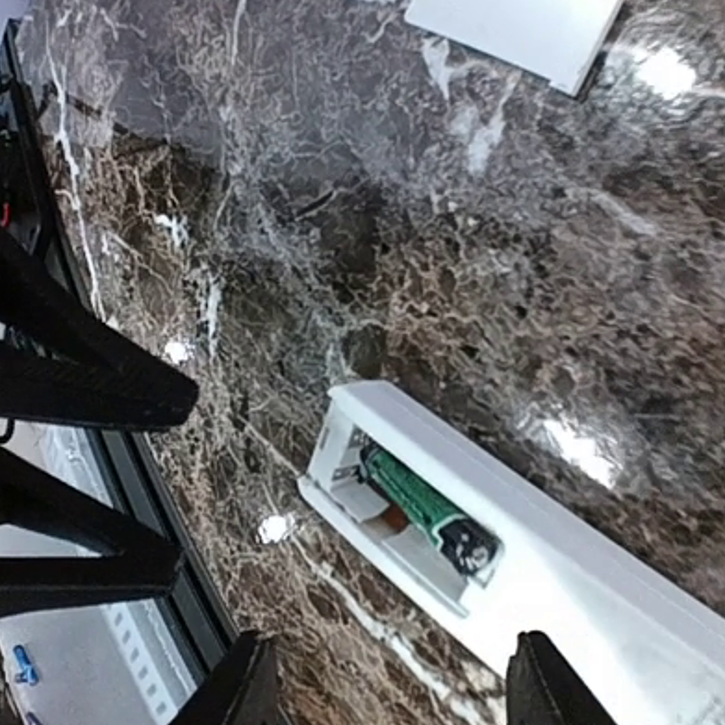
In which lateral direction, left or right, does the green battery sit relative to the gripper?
right
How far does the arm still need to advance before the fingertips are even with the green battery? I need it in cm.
approximately 4.1 cm
